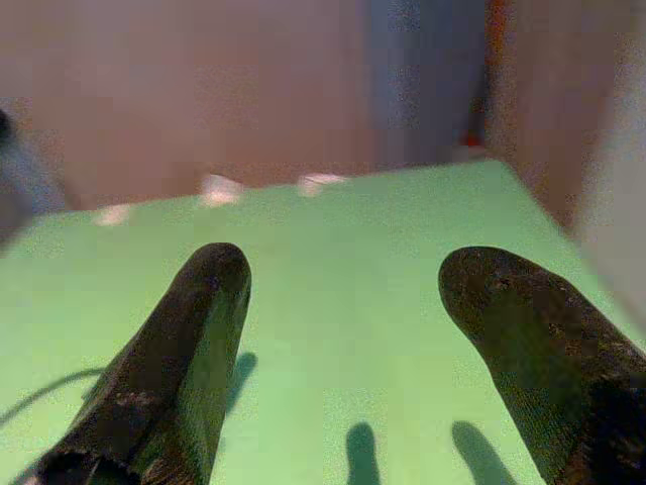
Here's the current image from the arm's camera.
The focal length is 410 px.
Camera-to-point at [185, 352] range? Answer: 6.3 cm
Camera-to-point at [300, 255] range? Answer: 40.9 cm
Camera-to-point at [339, 276] range? Answer: 37.4 cm
